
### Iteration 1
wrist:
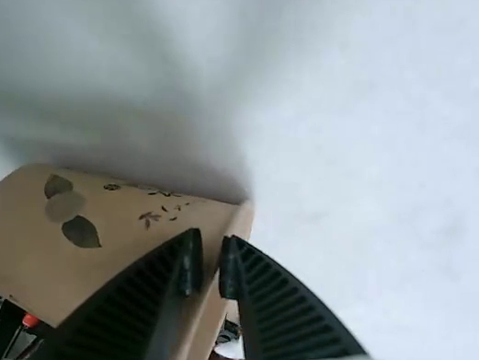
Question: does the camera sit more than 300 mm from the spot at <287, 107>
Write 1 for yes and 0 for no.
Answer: 0

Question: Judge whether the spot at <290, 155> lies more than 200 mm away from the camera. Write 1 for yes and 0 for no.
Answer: 0


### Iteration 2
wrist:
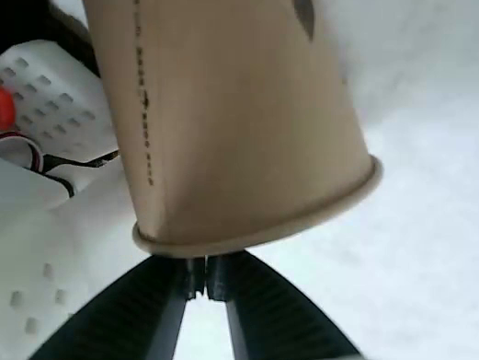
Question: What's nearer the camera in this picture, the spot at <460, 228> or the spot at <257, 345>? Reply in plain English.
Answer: The spot at <257, 345> is closer to the camera.

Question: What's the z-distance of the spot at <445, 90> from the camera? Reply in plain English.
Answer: Estimated at 131 mm.

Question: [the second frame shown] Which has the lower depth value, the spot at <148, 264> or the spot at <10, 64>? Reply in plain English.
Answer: It's the spot at <148, 264>.

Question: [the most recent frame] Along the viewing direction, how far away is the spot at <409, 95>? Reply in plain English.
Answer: The camera is 136 mm from the spot at <409, 95>.

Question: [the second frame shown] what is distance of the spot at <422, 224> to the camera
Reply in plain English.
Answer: Approximately 153 mm.

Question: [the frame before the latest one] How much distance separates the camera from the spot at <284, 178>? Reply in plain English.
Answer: About 151 mm.

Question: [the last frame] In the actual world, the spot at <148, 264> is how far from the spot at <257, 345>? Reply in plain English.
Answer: Close to 41 mm.

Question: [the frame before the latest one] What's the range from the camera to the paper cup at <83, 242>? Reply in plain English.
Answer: Approximately 143 mm.

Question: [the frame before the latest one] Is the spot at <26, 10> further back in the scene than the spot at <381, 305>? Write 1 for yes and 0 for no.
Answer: 0

